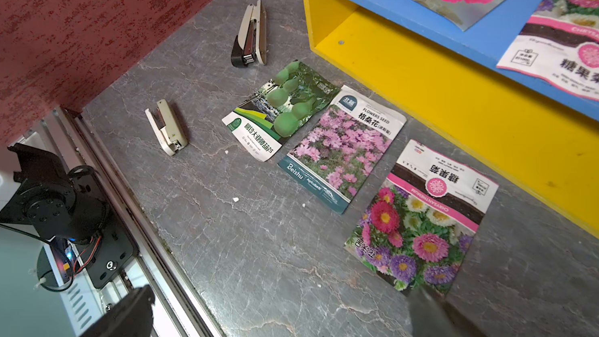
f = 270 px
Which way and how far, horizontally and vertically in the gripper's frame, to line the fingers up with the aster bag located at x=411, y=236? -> right by 16.3 centimetres / down by 14.9 centimetres
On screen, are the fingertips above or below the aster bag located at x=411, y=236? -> below
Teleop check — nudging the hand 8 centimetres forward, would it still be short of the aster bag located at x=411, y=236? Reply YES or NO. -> YES
